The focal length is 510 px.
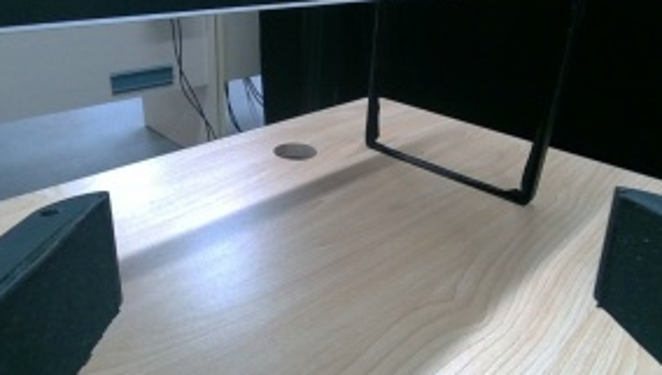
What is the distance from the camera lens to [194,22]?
1.738 meters

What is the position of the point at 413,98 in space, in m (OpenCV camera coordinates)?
(0.239, -0.260, 1.495)

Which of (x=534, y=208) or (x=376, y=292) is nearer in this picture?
(x=376, y=292)

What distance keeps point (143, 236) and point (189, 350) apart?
0.569ft

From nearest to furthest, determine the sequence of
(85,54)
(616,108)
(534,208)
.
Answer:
(534,208), (616,108), (85,54)

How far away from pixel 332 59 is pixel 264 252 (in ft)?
4.263

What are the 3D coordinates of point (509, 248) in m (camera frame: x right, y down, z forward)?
(0.178, 0.061, 0.520)

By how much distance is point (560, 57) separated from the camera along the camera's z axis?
53.4 cm

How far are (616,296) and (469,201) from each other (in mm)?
528

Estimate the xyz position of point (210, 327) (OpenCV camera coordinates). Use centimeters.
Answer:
(-9.2, 10.7, 38.4)

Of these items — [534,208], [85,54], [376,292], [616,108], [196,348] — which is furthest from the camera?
[85,54]

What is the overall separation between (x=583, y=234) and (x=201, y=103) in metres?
1.577

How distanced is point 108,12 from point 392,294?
33.5 centimetres

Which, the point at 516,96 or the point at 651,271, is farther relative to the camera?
the point at 516,96

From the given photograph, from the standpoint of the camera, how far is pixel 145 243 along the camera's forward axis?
0.484 meters

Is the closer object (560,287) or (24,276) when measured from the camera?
(24,276)

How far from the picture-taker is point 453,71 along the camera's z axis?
1367 mm

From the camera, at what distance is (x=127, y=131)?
2307 mm

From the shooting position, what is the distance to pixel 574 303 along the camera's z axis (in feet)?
1.449

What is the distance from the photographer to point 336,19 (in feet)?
5.399

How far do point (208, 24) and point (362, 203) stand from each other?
4.635 feet

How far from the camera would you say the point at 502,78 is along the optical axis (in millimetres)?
1264

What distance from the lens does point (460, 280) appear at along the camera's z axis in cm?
46.2
